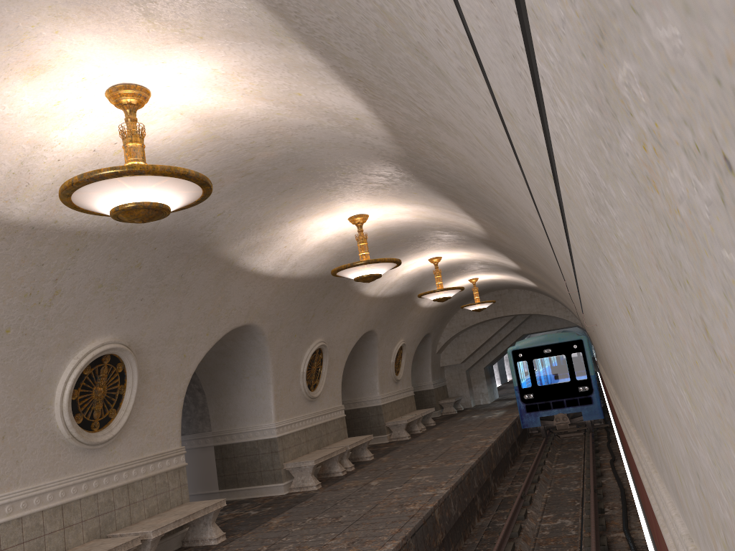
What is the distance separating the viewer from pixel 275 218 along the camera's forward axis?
8.08m

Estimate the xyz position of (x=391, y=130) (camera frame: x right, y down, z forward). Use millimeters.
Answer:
(176, -1063, 4654)

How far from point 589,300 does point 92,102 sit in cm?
367

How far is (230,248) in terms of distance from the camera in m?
8.14

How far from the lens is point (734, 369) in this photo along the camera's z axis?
0.43m

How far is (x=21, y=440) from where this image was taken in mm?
6253

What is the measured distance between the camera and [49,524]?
6408 mm

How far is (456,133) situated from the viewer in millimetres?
3179

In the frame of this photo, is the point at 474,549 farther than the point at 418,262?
No

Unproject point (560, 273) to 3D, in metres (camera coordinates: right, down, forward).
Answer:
(1.70, -0.02, 5.62)

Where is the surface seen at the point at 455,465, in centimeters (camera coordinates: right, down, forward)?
(155, 334, 1120)

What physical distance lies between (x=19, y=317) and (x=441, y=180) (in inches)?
164

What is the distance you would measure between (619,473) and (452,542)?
562cm

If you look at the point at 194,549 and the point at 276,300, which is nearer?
the point at 194,549

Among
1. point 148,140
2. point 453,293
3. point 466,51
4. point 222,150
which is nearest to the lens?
point 466,51

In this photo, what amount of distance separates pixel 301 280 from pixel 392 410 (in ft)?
26.5

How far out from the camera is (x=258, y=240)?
844 cm

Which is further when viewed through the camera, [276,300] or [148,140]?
[276,300]

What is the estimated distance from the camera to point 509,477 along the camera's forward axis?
14689mm

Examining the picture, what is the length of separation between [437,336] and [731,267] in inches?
884

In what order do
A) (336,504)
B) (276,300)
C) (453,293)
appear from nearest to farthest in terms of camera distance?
(336,504)
(276,300)
(453,293)

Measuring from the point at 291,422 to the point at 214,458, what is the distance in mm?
1493

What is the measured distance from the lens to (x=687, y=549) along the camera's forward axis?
160cm
